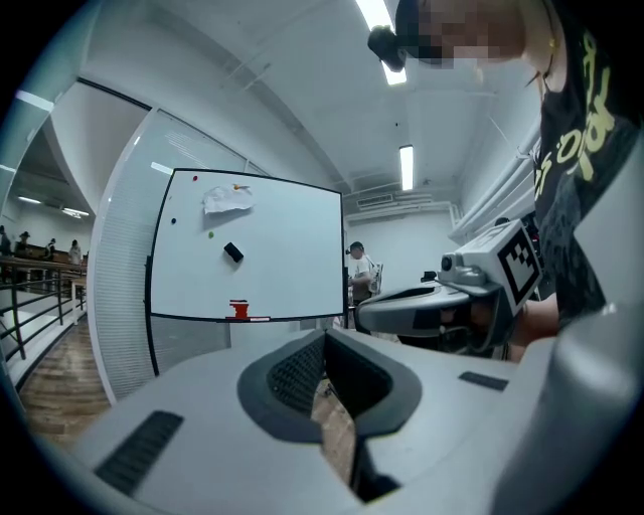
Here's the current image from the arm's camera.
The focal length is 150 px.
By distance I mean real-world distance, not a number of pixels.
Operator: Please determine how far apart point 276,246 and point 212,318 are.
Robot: 475mm.
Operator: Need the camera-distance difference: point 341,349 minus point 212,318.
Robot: -508mm.
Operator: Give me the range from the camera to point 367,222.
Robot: 3818mm.
